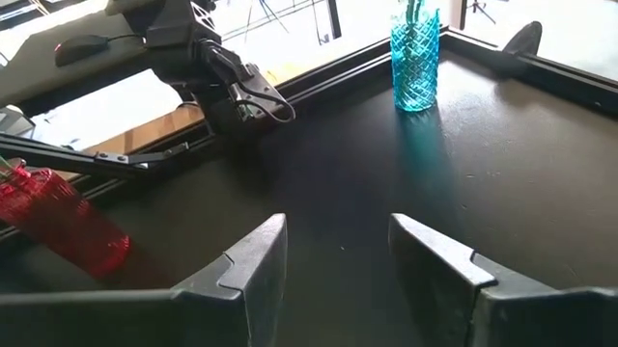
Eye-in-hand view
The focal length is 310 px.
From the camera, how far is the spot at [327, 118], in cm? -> Approximately 43.6 cm.
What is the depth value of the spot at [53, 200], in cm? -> 26.9 cm, roughly.
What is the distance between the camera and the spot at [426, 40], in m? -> About 0.346 m from the camera.
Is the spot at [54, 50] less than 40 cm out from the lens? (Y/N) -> N
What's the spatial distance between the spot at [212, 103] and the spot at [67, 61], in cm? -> I get 51.8 cm.
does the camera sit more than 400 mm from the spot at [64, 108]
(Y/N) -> Y
